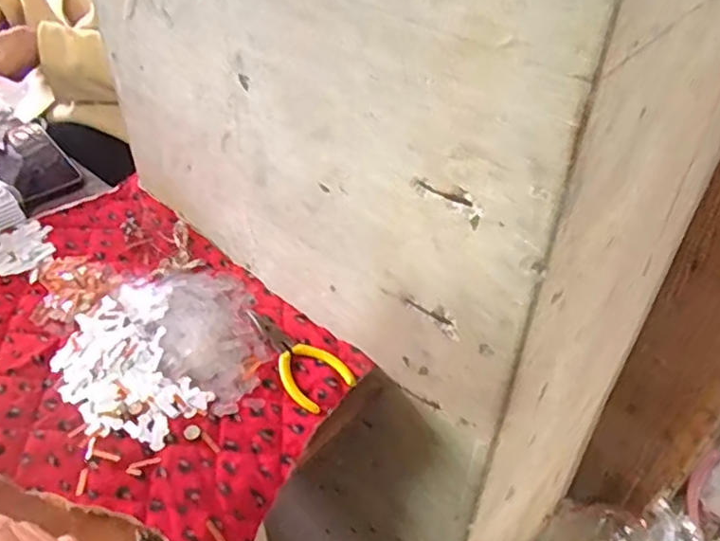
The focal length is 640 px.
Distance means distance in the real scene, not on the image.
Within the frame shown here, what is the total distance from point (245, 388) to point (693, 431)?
0.72 meters

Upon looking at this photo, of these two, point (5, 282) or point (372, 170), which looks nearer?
point (372, 170)

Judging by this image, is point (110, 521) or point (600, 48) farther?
point (110, 521)

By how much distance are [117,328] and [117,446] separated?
0.380 ft

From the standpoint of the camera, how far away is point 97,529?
45.2cm

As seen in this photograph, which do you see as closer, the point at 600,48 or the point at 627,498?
the point at 600,48

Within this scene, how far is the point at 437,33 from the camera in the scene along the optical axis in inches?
13.06

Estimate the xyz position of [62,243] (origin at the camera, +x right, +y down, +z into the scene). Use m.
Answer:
(-0.308, -0.027, 0.662)

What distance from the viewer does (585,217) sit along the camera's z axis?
15.46 inches

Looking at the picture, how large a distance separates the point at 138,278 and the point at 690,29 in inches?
19.47

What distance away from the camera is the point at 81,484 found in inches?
18.32

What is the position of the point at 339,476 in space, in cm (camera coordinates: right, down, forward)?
(-2.5, 25.0, 78.1)

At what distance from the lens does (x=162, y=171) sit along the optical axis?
2.125ft

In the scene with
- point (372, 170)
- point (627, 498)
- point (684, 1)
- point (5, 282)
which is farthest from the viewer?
point (627, 498)

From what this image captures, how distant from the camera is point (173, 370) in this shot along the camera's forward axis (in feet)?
1.77

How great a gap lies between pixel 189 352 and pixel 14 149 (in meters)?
0.44

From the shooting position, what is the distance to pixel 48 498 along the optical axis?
1.506 feet

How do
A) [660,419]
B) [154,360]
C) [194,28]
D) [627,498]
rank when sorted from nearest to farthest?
[194,28], [154,360], [660,419], [627,498]

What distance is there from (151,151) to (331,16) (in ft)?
1.06

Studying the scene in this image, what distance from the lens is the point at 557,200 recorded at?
339 mm

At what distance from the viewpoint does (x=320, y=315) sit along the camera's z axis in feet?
1.91

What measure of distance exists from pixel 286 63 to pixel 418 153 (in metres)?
0.12

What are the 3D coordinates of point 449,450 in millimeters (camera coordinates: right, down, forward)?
(75, 151, 540)
